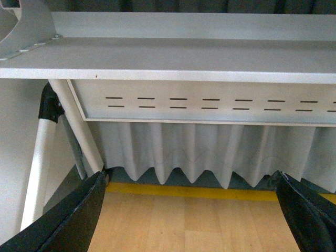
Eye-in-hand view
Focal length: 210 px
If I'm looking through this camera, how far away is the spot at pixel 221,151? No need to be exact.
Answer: Roughly 0.73 m.
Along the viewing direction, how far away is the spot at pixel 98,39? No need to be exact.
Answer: Roughly 0.54 m.
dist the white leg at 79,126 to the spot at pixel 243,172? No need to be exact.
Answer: Roughly 0.61 m.
